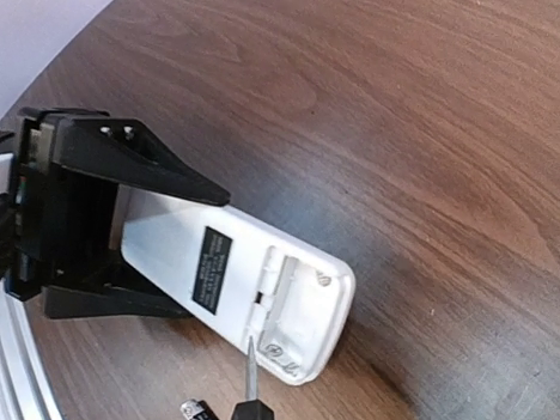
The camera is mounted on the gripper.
<question>which one is more distant pixel (464, 210) or pixel (244, 286)
Options: pixel (244, 286) | pixel (464, 210)</question>
<answer>pixel (464, 210)</answer>
<question>For this image, is pixel (455, 241) less than 40 cm away from the camera?
Options: No | Yes</question>
<answer>Yes</answer>
<question>Give me the range from the camera to pixel (217, 350).
Options: 20.6 cm | 4.4 cm | 2.0 cm | 9.5 cm</question>
<answer>20.6 cm</answer>
<question>Please report the distance between the lens and pixel (41, 395).
Options: 6.2 cm | 3.2 cm | 23.6 cm | 12.1 cm</question>
<answer>23.6 cm</answer>
<question>How far is pixel (217, 350) to pixel (464, 210)?
Options: 14.8 cm | 32.3 cm | 70.5 cm | 6.8 cm</question>
<answer>14.8 cm</answer>
<question>How far is pixel (424, 152) from me, looking through this camera?
Options: 14.5 cm | 9.9 cm | 31.3 cm | 21.3 cm</question>
<answer>21.3 cm</answer>
<question>camera to pixel (512, 275) distance pls
Options: 30.4 cm | 55.4 cm | 100.9 cm | 16.7 cm</question>
<answer>16.7 cm</answer>
